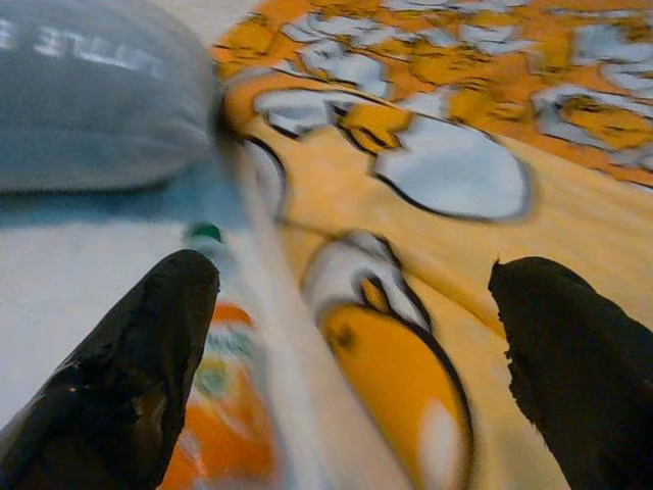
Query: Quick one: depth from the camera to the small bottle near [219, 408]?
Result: approximately 0.179 m
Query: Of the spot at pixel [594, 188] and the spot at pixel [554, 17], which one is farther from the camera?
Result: the spot at pixel [554, 17]
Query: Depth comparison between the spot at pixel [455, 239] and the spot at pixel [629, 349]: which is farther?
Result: the spot at pixel [455, 239]
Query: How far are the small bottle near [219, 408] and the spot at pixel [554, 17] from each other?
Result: approximately 0.943 m
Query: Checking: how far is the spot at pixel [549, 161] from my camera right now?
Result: approximately 0.339 m
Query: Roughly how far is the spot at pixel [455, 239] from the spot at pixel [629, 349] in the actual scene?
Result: approximately 0.199 m
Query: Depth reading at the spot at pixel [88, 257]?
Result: approximately 0.307 m
